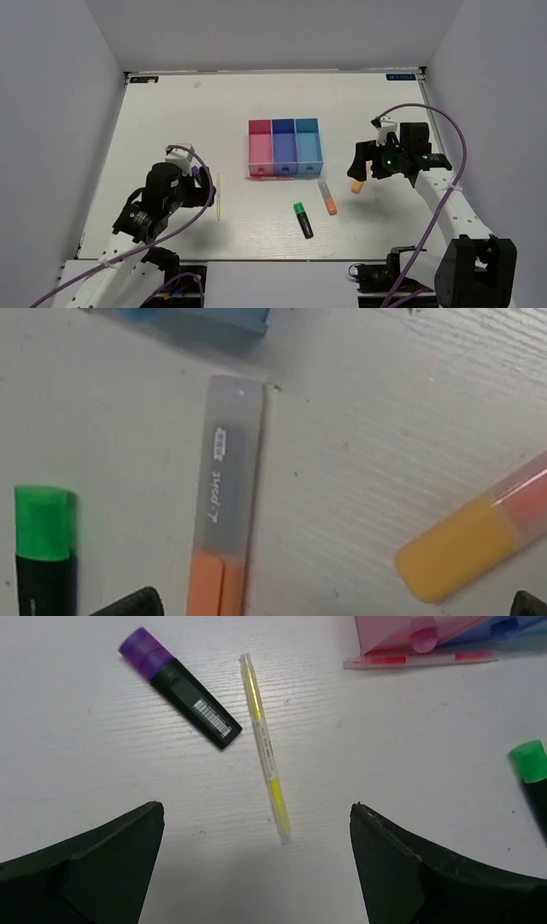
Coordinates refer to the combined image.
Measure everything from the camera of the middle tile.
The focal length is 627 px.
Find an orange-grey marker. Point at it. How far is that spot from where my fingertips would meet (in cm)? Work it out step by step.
Where the fingertips would meet: at (334, 604), depth ≈ 14.9 cm
Orange-grey marker: at (225, 511), depth ≈ 25.6 cm
Ahead = object depth - fingertip depth = 25.6 - 14.9 = 10.7 cm
Right of the fingertips ≈ -4.9 cm
Down from the fingertips ≈ -2.6 cm
Straight-line distance = sqrt(ahead^2 + right^2 + down^2) = sqrt(10.7^2 + (-4.9)^2 + (-2.6)^2) = 12.1 cm
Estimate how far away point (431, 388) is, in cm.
23.5
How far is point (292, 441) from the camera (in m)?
0.255
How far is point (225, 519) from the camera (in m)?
0.257
